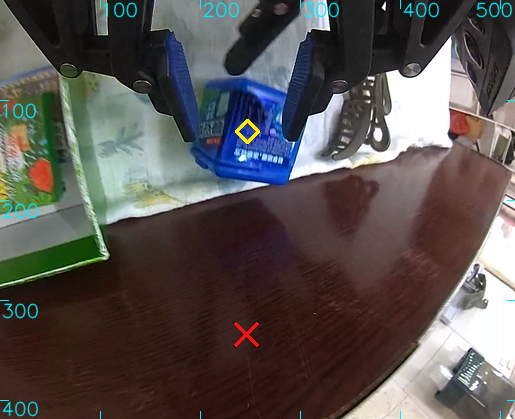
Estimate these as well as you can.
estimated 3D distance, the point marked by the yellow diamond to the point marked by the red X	9.9 centimeters
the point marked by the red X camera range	8.9 centimeters
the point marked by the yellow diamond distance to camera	13.2 centimeters
